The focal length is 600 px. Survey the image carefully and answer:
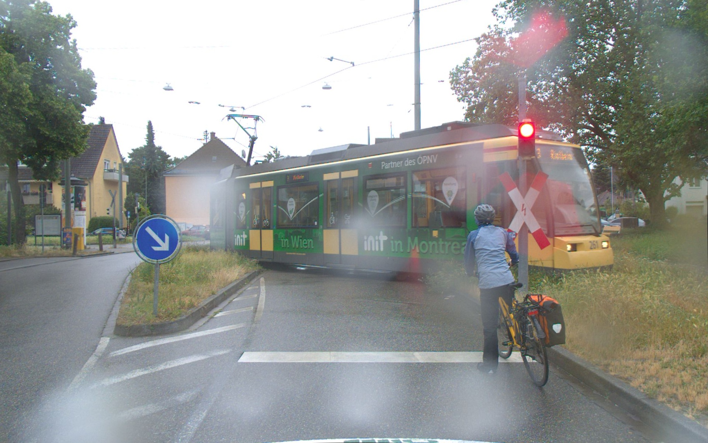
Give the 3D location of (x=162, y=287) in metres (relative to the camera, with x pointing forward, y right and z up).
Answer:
(11.12, -3.69, -1.23)

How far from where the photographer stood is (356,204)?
1528 cm

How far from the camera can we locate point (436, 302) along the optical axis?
1080 centimetres

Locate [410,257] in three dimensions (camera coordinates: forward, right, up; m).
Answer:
(13.69, 1.16, -0.87)

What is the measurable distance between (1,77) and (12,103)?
1.43 metres

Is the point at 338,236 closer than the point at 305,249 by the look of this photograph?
Yes

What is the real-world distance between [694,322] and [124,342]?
7194 millimetres

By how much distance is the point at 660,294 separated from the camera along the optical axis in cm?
699

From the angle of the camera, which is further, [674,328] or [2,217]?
[2,217]

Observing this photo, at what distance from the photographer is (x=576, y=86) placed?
3396 cm

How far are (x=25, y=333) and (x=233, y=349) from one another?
2783 mm

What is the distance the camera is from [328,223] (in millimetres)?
16304

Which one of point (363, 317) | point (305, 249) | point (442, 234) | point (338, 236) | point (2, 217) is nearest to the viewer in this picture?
point (363, 317)

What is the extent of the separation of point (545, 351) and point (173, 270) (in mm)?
9363

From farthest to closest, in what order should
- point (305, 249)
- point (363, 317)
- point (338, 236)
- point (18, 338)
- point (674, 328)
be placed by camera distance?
point (305, 249), point (338, 236), point (363, 317), point (18, 338), point (674, 328)

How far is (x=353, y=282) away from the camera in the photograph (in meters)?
14.1

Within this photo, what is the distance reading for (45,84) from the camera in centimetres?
2865

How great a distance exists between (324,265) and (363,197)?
240 cm

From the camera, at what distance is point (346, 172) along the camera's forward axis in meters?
15.7

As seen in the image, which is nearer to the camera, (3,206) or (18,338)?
(18,338)

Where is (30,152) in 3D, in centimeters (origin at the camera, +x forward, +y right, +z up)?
(2991, -1653, 314)

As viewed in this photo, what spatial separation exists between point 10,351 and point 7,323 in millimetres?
2345

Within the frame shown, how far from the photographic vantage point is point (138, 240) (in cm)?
853
